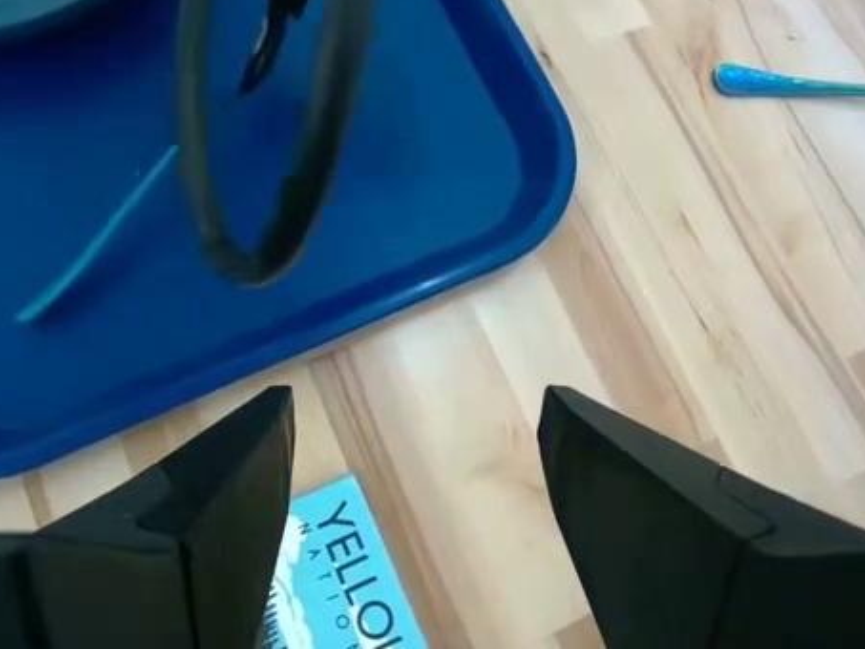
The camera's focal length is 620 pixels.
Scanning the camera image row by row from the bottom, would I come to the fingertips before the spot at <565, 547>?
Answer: no
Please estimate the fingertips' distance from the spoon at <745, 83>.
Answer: 14.2 inches
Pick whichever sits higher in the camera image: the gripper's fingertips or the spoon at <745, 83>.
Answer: the spoon at <745, 83>
